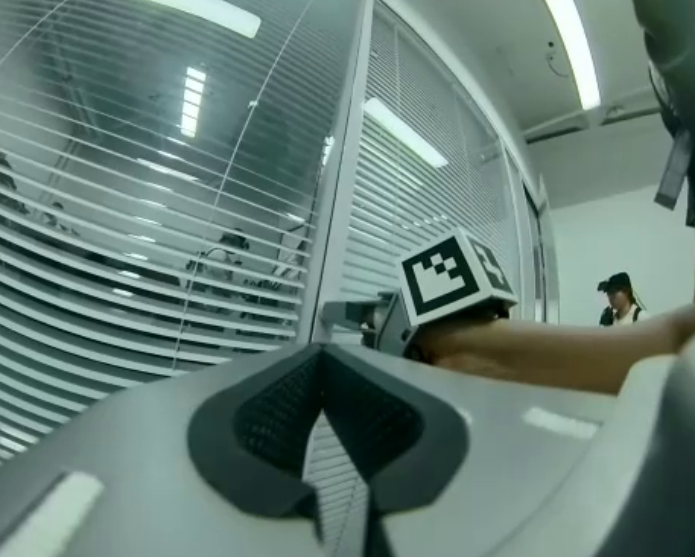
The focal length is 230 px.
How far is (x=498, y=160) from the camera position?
3.841ft

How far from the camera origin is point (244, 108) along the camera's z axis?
0.273 metres

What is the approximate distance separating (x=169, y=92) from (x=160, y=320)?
0.314m

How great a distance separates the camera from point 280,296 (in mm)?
314

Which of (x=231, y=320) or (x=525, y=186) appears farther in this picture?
(x=525, y=186)

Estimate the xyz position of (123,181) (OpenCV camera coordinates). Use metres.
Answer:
(-0.265, -0.103, 0.183)

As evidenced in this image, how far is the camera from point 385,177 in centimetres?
47.0

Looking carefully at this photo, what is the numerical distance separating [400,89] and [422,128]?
0.145 m

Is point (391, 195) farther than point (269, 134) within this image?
Yes

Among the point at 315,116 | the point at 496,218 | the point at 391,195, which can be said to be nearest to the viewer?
the point at 315,116

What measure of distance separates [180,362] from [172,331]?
0.040 metres

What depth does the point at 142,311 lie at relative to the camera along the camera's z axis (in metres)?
0.208

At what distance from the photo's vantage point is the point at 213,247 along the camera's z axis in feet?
0.849

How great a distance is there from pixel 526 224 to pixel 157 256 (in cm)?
198.0

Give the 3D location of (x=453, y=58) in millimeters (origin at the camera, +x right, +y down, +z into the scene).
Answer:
(696, -1292, 951)

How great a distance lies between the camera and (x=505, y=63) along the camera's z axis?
5.321 feet

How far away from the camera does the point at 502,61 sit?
1.619m

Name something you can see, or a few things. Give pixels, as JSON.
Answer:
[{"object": "person", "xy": [621, 300]}]
